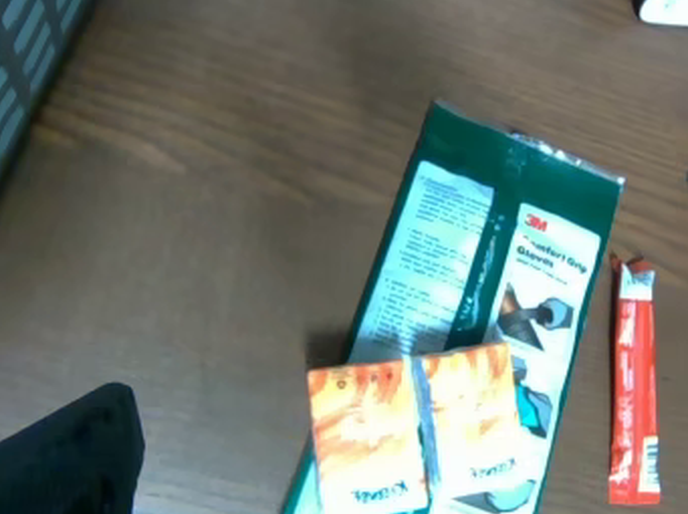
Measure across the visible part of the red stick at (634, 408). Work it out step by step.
Physical span ≈ 15.0 cm
Endpoints: (634, 259), (634, 504)
Span in the image = 504 - 259 = 245 px
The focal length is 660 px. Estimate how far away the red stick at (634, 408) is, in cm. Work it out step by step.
Distance = focal length * physical span / span in the image = 660 * 15.0 / 245 = 40.4 cm
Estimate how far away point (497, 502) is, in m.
0.365
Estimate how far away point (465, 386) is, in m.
0.347
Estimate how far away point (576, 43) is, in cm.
48.3
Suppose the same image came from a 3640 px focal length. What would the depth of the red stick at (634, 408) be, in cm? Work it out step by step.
Distance = focal length * physical span / span in the image = 3640 * 15.0 / 245 = 222.9 cm
